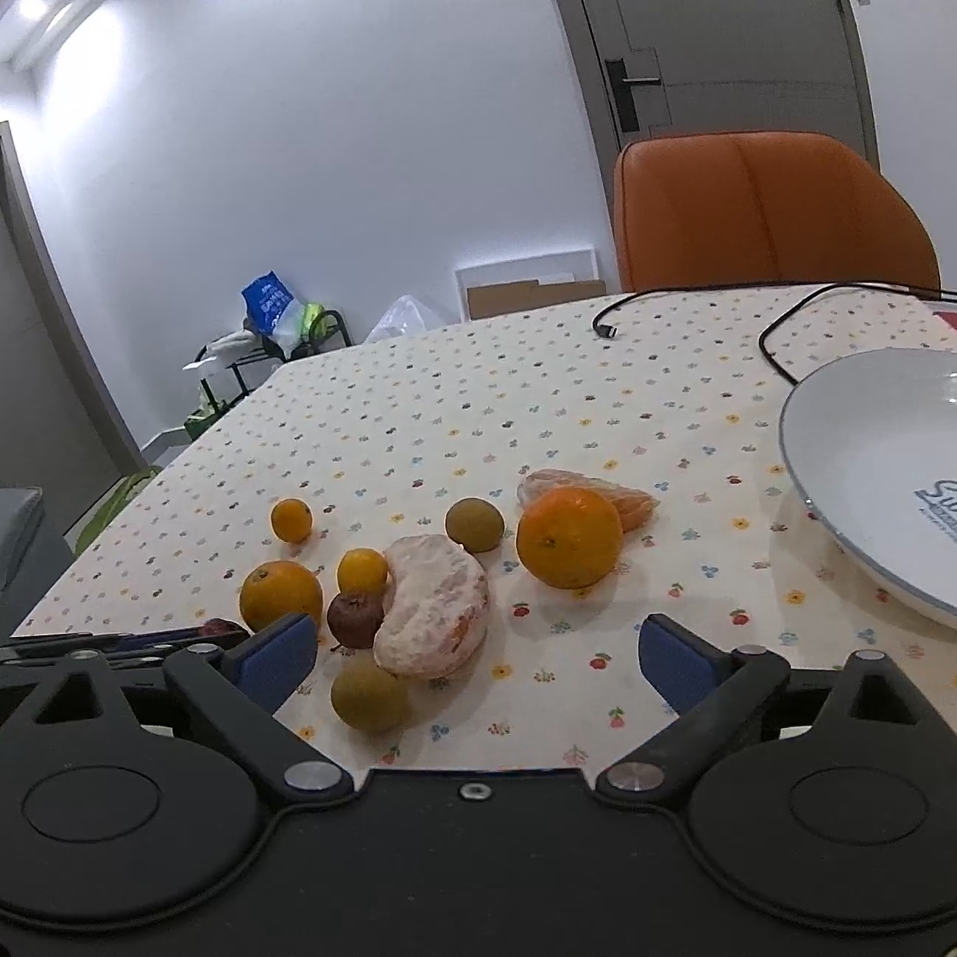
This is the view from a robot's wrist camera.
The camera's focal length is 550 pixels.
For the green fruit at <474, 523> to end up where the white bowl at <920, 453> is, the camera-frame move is 229mm to the right, 33mm up and 38mm back.
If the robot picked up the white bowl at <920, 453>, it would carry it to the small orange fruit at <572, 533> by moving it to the left in the frame.
